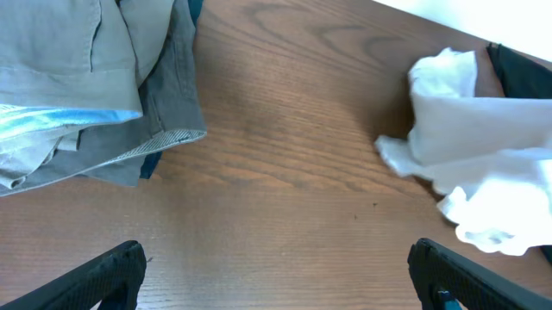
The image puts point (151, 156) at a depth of 27.6 cm.
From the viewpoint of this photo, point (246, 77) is 38.3 cm away.
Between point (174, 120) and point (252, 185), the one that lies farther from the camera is point (252, 185).
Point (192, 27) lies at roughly 30.4 cm from the camera.
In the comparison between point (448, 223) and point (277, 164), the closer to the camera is point (277, 164).
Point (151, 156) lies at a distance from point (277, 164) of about 15.6 cm.
